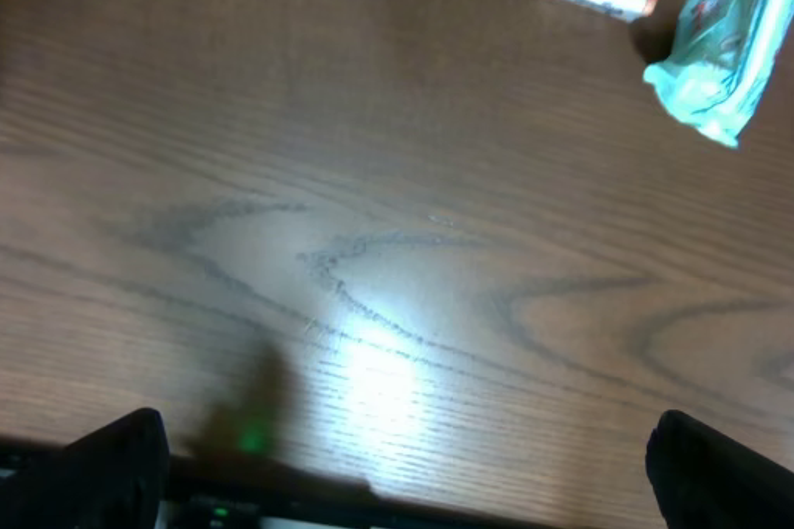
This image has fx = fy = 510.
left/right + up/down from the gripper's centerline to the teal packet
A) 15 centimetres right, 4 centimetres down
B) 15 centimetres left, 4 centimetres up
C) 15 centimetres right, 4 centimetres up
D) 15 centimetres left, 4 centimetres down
C)

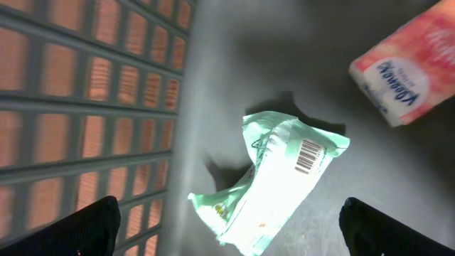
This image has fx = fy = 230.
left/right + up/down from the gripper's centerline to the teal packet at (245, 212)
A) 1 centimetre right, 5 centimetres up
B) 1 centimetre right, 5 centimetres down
B)

